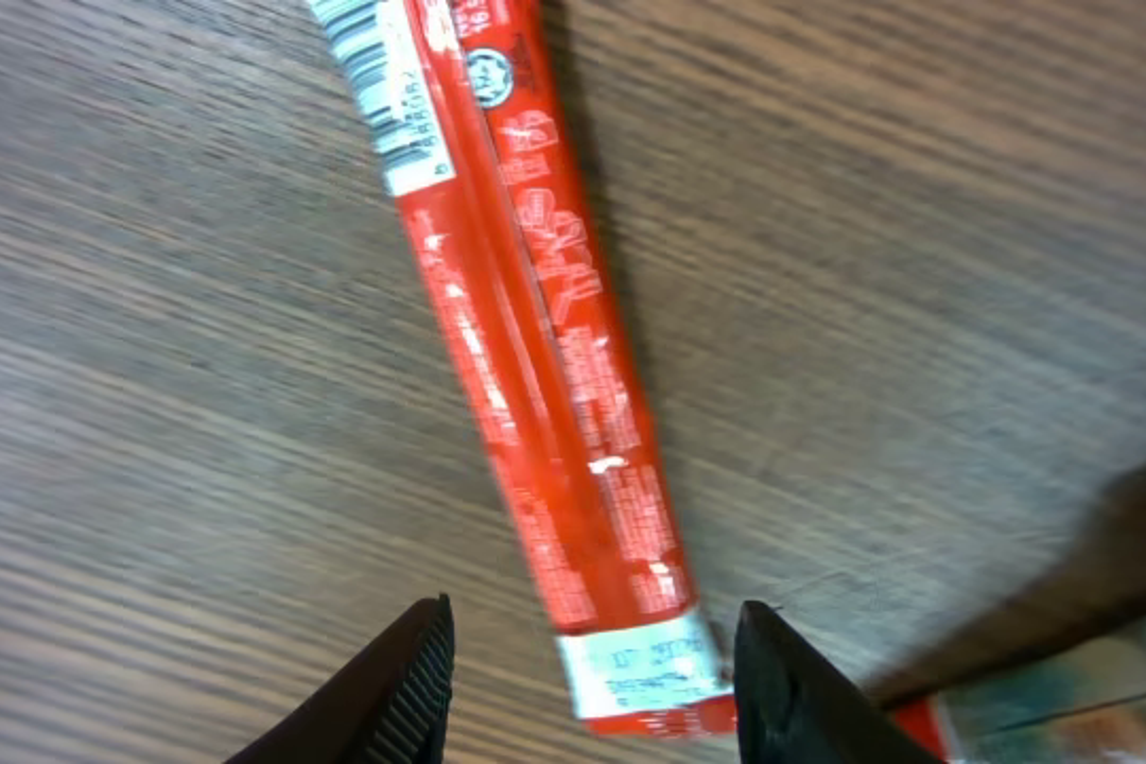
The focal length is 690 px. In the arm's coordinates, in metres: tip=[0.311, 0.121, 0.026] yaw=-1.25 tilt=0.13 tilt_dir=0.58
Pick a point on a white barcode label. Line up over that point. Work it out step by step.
White barcode label: at (397, 113)
Spot straight below the gripper: (597, 530)
Error right in the image ≈ -0.031 m
Error up in the image ≈ 0.068 m
Image right, in the arm's axes = (cos(yaw), sin(yaw)) = (cos(-1.25), sin(-1.25)) = (0.315, -0.949)
Image up, in the arm's axes = (-sin(yaw), cos(yaw)) = (0.949, 0.315)
Move = error right × image right + error up × image up = -0.031 × (0.315, -0.949) + 0.068 × (0.949, 0.315) = (0.055, 0.051) m
Goal = tip + move = (0.311, 0.121) + (0.055, 0.051) = (0.366, 0.172) m
Distance to move = √(0.055² + 0.051²) = 0.075 m
Lined up before the move (within 0.02 m)? 0.075 ≥ 0.02, so no
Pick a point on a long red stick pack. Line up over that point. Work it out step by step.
Long red stick pack: at (444, 62)
Spot straight below the gripper: (597, 530)
Error right in the image ≈ -0.023 m
Error up in the image ≈ 0.075 m
Image right, in the arm's axes = (cos(yaw), sin(yaw)) = (cos(-1.25), sin(-1.25)) = (0.315, -0.949)
Image up, in the arm's axes = (-sin(yaw), cos(yaw)) = (0.949, 0.315)
Move = error right × image right + error up × image up = -0.023 × (0.315, -0.949) + 0.075 × (0.949, 0.315) = (0.064, 0.045) m
Goal = tip + move = (0.311, 0.121) + (0.064, 0.045) = (0.375, 0.166) m
Distance to move = √(0.064² + 0.045²) = 0.078 m
Lined up before the move (within 0.02 m)? 0.078 ≥ 0.02, so no
